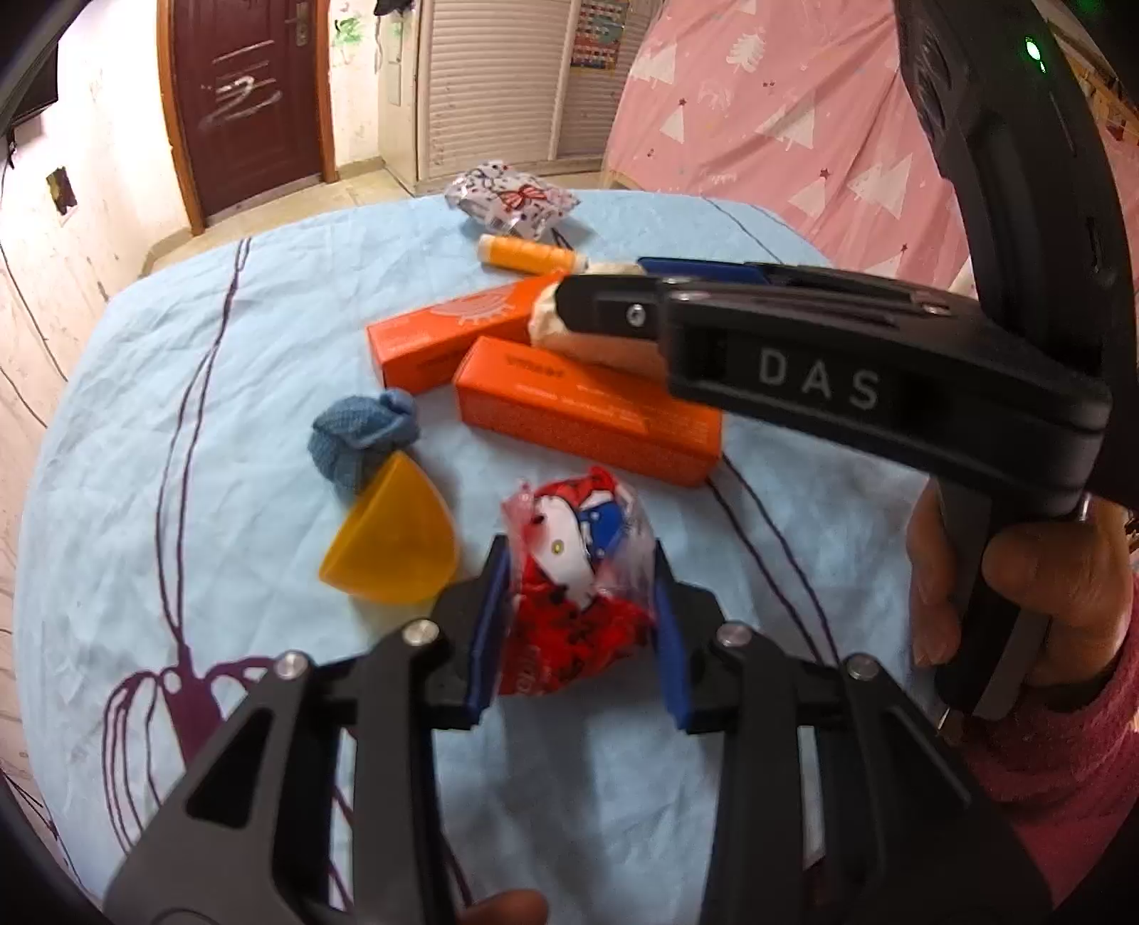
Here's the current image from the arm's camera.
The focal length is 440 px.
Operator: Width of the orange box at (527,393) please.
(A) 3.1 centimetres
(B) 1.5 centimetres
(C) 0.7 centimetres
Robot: (A)
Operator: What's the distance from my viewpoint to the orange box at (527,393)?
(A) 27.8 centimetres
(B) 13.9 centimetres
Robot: (B)
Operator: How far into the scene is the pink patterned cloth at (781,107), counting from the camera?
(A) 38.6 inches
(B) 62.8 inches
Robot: (A)
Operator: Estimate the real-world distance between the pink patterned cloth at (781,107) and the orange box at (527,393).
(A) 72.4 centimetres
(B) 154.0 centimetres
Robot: (B)
